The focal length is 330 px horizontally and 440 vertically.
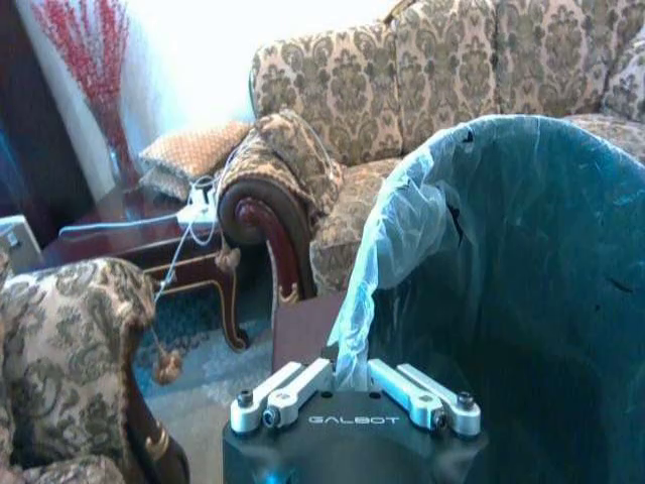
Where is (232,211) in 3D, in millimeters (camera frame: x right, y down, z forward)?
(-341, -92, 1188)

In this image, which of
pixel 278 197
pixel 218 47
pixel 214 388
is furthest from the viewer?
pixel 218 47

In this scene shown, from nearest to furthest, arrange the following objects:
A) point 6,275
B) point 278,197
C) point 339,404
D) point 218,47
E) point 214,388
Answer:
1. point 339,404
2. point 6,275
3. point 278,197
4. point 214,388
5. point 218,47

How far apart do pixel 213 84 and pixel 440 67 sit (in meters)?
1.250

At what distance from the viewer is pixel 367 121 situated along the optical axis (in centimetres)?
166.4

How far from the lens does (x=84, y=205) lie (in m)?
1.963

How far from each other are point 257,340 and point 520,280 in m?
1.409

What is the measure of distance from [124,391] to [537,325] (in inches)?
32.62

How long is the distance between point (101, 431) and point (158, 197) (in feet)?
3.490

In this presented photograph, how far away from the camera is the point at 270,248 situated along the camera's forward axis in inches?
49.65

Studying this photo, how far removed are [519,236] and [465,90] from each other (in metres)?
1.638

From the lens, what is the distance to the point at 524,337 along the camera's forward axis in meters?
0.268

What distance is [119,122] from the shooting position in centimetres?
175.3

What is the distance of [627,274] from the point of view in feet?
0.676

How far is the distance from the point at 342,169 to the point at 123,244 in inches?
39.25

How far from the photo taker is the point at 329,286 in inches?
49.62

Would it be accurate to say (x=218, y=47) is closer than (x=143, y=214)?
No

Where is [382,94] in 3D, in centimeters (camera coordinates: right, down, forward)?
(28.4, -57.2, 165.4)

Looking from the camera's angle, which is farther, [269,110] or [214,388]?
[269,110]

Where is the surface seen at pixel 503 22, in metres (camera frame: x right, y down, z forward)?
(0.886, -0.833, 1.623)

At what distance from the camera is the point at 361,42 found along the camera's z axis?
1615 millimetres

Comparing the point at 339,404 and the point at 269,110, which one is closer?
the point at 339,404

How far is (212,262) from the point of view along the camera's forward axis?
1.333 metres
